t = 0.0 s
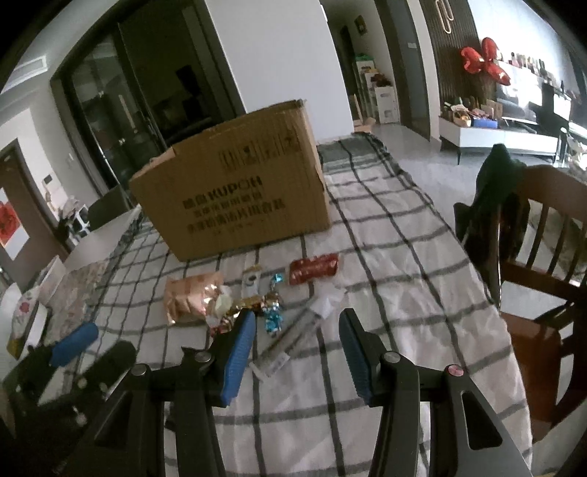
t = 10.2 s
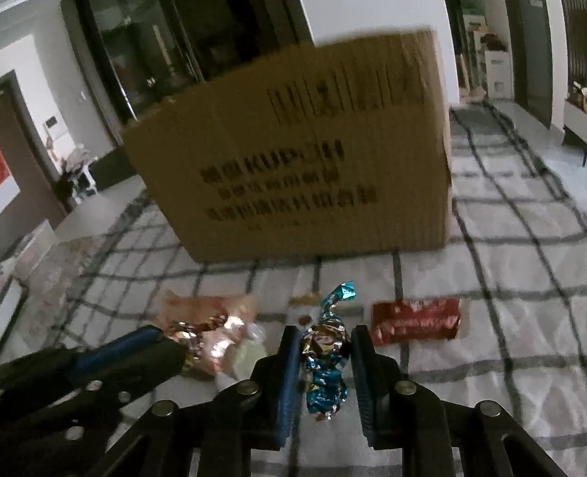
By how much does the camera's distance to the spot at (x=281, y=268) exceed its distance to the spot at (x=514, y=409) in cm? The spot at (x=281, y=268) sits 14.4 centimetres further back.
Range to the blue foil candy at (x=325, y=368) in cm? I'd say 10.2 centimetres.
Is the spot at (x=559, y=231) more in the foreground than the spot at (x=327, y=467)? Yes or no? No.
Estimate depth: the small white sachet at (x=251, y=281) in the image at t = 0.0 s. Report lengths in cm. Close to 24.1 centimetres.
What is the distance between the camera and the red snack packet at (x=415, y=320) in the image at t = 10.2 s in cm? 13.9 centimetres from the camera.
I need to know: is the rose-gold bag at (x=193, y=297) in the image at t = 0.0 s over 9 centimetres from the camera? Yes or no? Yes.
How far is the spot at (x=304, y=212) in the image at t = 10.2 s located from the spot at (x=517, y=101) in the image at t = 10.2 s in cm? 347.4 centimetres or so.
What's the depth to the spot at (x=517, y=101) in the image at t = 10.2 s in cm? About 215.7 centimetres.
